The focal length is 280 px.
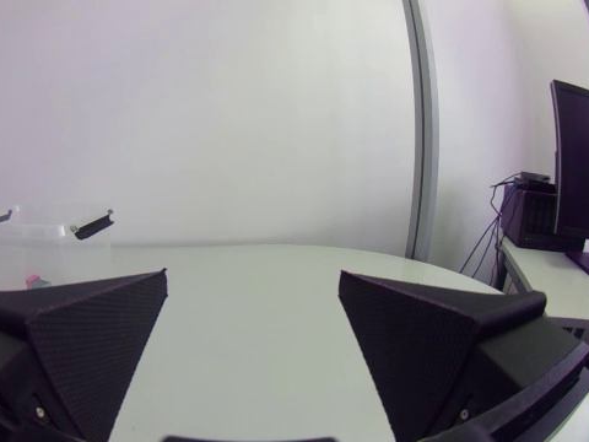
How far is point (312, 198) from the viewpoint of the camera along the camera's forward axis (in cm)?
85.1

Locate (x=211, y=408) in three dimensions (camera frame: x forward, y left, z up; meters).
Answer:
(0.241, 0.080, -0.203)

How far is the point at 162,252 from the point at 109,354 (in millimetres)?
691

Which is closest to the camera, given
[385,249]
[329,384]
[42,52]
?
[329,384]

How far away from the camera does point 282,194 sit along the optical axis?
2.695 ft

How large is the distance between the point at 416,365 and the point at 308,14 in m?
0.94

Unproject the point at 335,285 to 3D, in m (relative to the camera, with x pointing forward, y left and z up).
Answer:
(0.564, -0.087, -0.133)

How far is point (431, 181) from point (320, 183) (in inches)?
13.18

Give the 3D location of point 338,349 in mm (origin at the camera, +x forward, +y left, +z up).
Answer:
(361, -65, -179)

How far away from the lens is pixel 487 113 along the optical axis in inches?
40.71

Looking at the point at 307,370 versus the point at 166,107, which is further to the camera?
the point at 166,107

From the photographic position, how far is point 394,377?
76mm

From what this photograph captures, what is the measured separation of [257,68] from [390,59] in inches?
18.90

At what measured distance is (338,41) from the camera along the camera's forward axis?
75.3cm

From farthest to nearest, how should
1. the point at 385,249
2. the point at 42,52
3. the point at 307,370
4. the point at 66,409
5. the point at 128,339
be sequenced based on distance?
1. the point at 385,249
2. the point at 42,52
3. the point at 307,370
4. the point at 128,339
5. the point at 66,409

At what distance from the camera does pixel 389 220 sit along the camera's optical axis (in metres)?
0.96

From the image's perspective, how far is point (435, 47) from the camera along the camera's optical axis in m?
0.88

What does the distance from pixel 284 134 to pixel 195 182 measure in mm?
288

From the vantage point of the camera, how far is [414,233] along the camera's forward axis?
2.397ft

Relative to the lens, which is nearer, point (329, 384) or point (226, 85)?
point (329, 384)

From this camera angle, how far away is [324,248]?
0.78m

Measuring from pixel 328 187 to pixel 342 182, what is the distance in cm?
5.3

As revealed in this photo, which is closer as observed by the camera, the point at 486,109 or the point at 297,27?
the point at 297,27
